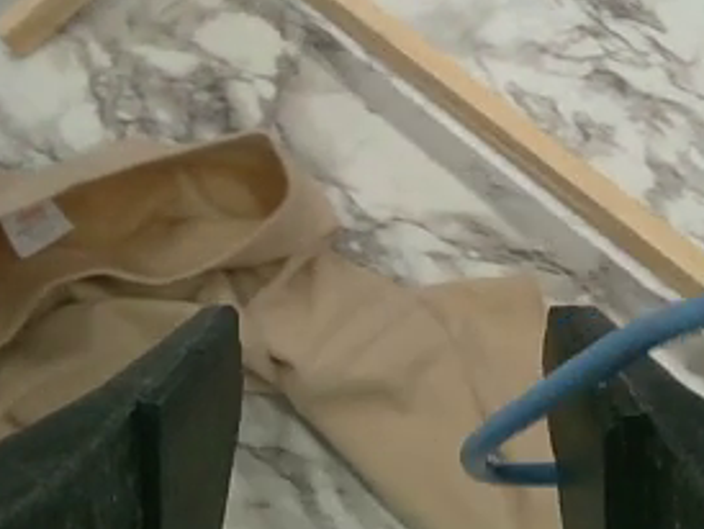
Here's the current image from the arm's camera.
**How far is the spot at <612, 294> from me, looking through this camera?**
It's roughly 19.7 inches from the lens.

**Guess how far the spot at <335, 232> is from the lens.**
About 20.3 inches from the camera.

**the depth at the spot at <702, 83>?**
Roughly 21.8 inches from the viewpoint.

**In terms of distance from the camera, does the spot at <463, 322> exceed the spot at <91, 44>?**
no

